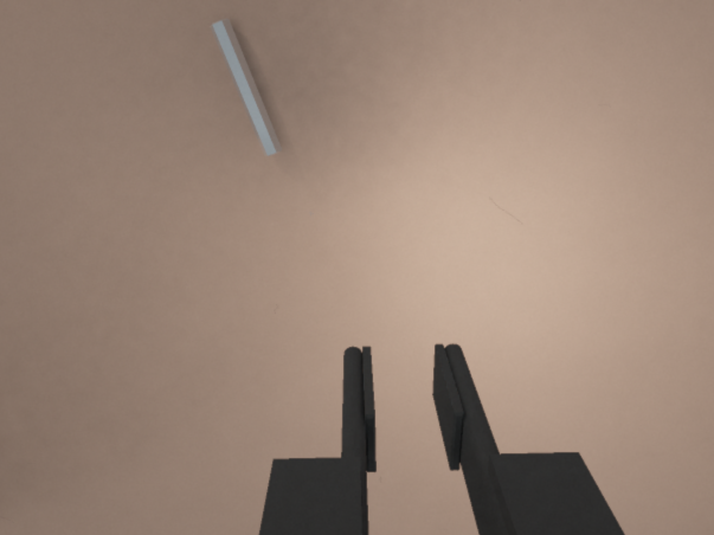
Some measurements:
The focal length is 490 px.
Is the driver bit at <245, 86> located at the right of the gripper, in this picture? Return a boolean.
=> false
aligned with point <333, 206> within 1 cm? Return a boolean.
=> false
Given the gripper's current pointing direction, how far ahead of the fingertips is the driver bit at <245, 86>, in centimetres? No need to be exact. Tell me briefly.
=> 11 cm or so.
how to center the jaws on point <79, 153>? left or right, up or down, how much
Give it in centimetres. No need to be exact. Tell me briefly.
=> Correction is 13 cm to the left and 3 cm up.
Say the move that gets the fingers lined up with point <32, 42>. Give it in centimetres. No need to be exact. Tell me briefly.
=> Move the gripper 14 cm to the left and 7 cm up.
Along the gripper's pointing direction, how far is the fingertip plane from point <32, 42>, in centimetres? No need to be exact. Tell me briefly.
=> Around 11 cm forward.
